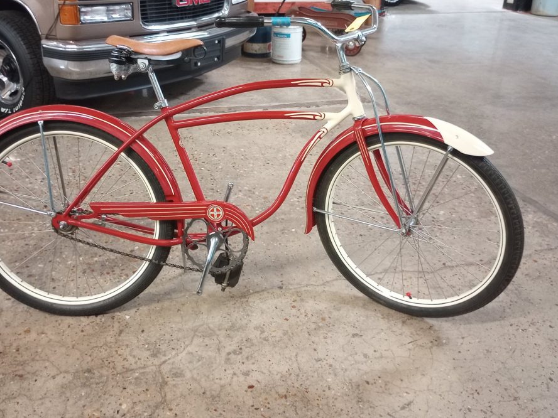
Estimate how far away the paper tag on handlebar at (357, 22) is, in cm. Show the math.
Edge pixels: (344, 31), (370, 14)
Actual size ≈ 12.0 cm
Size in the image = √((370 − 344)² + (31 − 14)²) = 31 px
Focal length ≈ 550 px
Depth = focal length × actual size ÷ size in the image = 550 × 12.0 ÷ 31 = 212.9 cm
